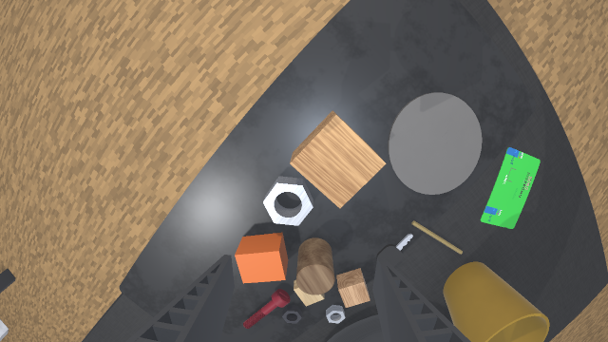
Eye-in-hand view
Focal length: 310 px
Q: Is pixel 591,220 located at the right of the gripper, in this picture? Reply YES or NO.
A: YES
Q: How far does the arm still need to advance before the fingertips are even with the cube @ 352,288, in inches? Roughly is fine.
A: 5in
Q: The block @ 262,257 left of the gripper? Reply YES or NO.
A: YES
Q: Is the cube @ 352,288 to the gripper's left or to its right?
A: Right
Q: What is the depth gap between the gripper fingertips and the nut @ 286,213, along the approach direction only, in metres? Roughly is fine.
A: 0.14m
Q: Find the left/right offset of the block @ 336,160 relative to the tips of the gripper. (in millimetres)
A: Right by 24mm
